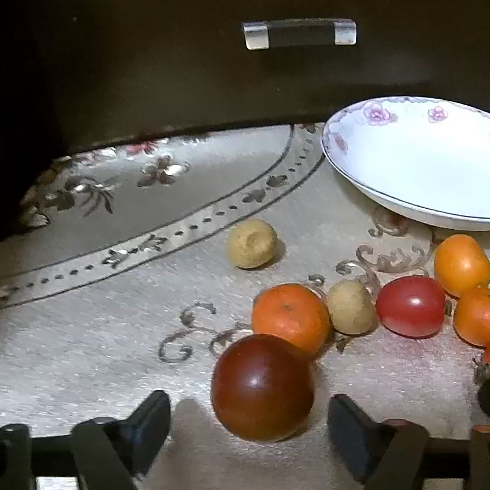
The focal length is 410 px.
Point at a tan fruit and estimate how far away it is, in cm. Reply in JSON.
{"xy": [350, 305], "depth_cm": 17.8}
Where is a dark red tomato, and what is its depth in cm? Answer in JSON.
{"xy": [408, 302], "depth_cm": 17.4}
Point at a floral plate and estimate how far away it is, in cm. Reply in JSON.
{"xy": [444, 164], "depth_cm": 27.5}
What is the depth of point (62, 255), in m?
0.252
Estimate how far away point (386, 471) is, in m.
0.076
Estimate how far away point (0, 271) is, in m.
0.248
